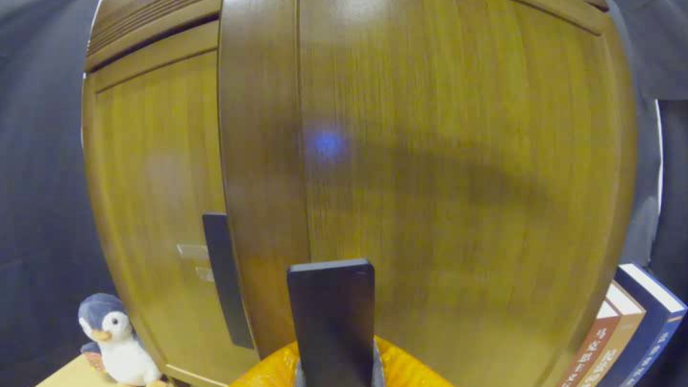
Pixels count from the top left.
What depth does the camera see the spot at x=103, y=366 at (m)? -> 0.354 m
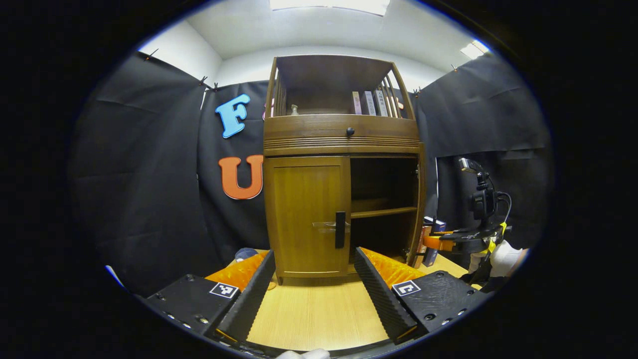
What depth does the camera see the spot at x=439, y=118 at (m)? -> 0.848 m
